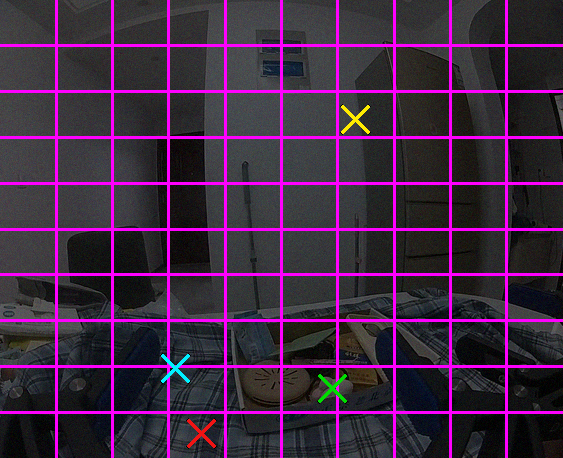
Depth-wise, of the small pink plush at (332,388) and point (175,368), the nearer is the small pink plush at (332,388).
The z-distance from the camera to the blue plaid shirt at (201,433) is 0.189 m.
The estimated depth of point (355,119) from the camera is 1.473 m.
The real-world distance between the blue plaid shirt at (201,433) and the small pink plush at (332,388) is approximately 0.144 m.
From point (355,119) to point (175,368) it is 1.592 m.
